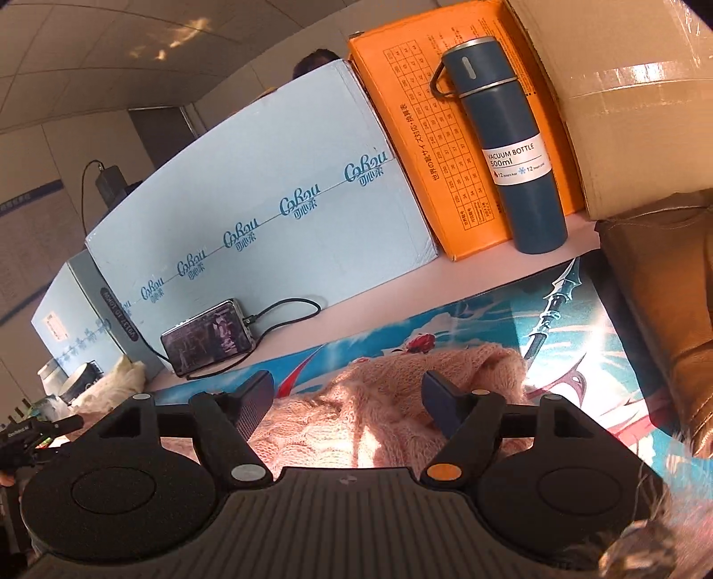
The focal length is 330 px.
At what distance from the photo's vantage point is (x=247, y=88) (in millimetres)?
3544

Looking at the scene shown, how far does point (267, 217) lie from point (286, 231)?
0.029 m

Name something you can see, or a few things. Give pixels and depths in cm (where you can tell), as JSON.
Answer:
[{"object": "pink knitted sweater", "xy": [379, 405]}, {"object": "brown cardboard box", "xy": [624, 103]}, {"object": "dark blue vacuum bottle", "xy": [512, 147], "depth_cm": 26.3}, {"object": "printed desk mat", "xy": [579, 338], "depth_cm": 18.8}, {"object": "orange box", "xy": [445, 133], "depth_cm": 32.4}]

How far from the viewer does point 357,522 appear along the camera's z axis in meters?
0.045

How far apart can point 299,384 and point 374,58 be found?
355 millimetres

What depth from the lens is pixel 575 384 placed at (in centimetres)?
16.1

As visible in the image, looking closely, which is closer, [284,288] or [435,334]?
[435,334]

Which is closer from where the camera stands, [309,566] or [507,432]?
[309,566]

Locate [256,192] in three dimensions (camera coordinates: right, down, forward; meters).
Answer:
(-0.109, -0.128, 0.385)

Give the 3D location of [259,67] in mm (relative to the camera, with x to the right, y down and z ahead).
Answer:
(-1091, -2908, 3386)

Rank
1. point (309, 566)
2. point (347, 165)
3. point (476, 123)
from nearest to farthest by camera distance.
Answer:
point (309, 566) → point (476, 123) → point (347, 165)

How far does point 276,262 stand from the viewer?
42.0 centimetres

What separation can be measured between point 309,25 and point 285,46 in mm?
408

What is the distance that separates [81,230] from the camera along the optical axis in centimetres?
201.8

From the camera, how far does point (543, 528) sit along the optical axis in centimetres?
3.7

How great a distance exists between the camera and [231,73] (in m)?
3.430

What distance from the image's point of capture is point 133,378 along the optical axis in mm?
464

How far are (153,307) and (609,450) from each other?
54.1 cm
